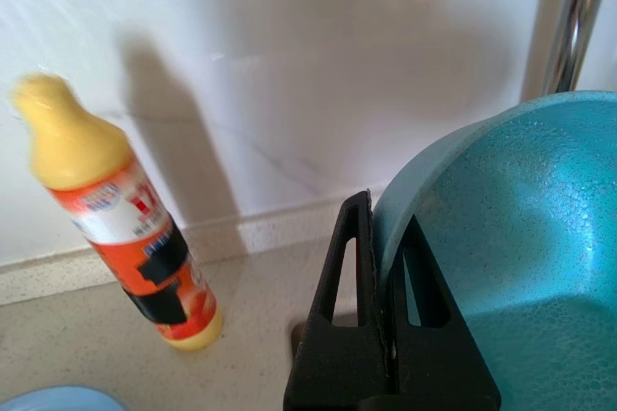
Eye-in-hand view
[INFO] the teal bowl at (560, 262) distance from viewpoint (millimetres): 175
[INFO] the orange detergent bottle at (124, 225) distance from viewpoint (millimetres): 258
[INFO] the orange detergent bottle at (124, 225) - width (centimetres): 5
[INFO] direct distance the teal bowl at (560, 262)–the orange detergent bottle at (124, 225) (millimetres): 250
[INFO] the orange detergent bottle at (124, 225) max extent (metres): 0.24
